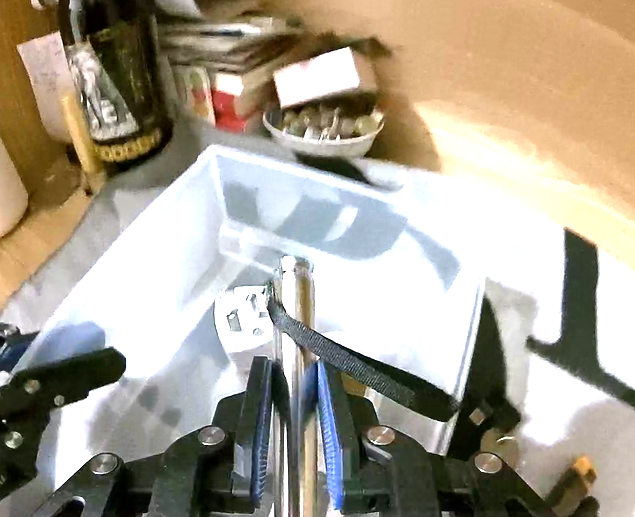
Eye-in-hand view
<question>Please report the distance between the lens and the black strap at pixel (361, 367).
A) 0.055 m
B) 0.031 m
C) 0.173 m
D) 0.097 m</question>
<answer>D)</answer>
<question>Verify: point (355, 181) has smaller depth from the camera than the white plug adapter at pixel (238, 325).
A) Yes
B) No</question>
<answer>B)</answer>
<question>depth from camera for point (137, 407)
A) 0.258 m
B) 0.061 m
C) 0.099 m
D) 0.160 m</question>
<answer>D)</answer>
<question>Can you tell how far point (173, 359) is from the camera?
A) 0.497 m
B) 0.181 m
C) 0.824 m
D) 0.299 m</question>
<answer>B)</answer>
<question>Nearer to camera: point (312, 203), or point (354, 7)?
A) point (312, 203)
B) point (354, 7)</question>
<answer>A)</answer>
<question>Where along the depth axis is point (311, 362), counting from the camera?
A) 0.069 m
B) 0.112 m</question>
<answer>B)</answer>
